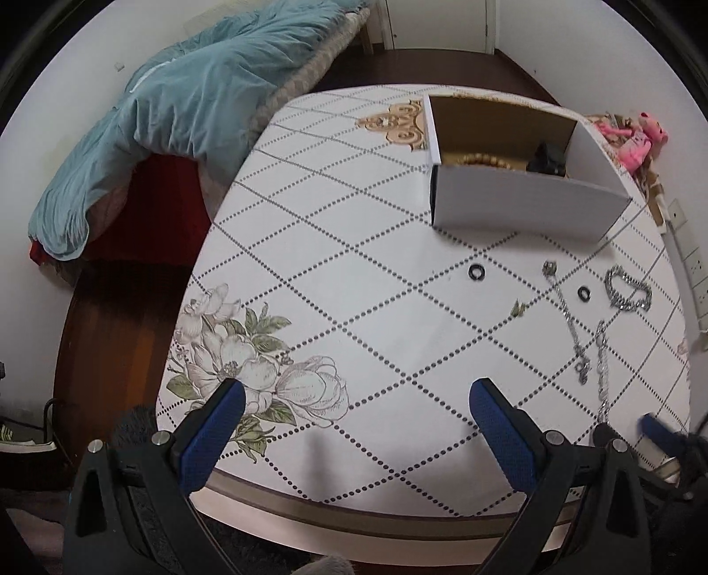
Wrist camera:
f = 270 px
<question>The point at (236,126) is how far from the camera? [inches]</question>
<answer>About 11.7 in.</answer>
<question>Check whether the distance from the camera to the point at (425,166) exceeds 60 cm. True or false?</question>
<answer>False.</answer>
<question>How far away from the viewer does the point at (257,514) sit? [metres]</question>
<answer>About 0.150 m.</answer>
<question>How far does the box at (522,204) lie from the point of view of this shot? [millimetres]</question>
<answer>About 172 mm.</answer>
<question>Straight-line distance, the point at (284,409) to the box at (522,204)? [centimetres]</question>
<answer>About 23.9 cm.</answer>
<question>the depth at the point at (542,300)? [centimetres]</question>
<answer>About 18.0 cm.</answer>
